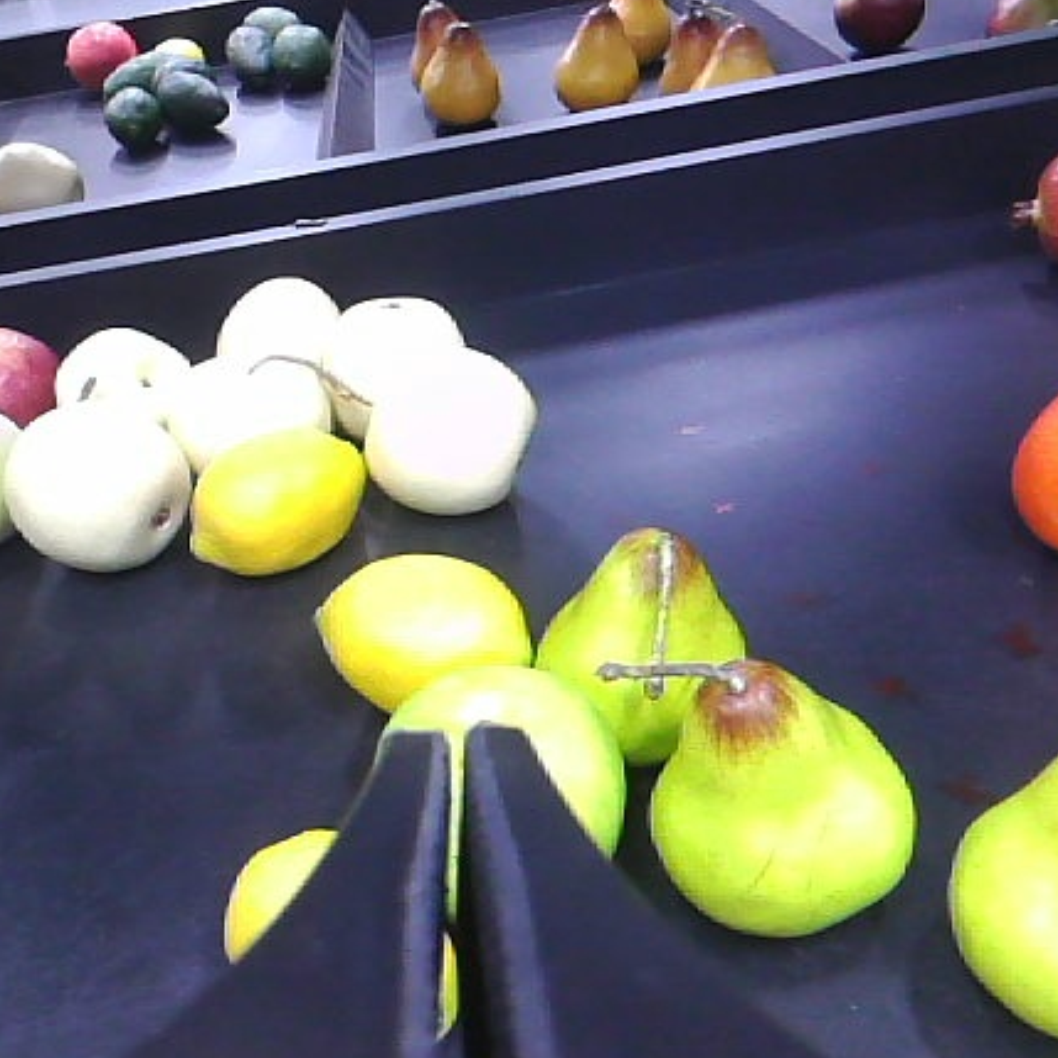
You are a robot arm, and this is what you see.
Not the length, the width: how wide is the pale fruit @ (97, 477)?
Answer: 0.086 meters
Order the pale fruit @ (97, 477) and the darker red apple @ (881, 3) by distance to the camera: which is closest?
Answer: the pale fruit
